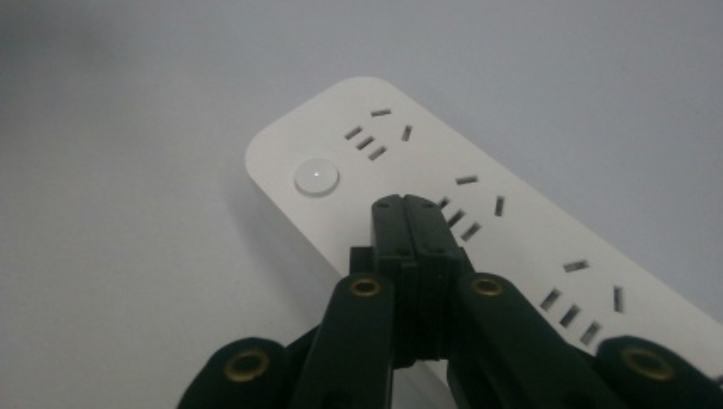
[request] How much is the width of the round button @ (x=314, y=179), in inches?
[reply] About 0.6 in across.
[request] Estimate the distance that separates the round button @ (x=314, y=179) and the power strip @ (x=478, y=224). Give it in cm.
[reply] Straight line: 5.5 cm.
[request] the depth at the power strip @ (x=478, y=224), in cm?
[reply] Roughly 11.7 cm from the viewpoint.
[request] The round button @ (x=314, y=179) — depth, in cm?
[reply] 12.4 cm from the camera.
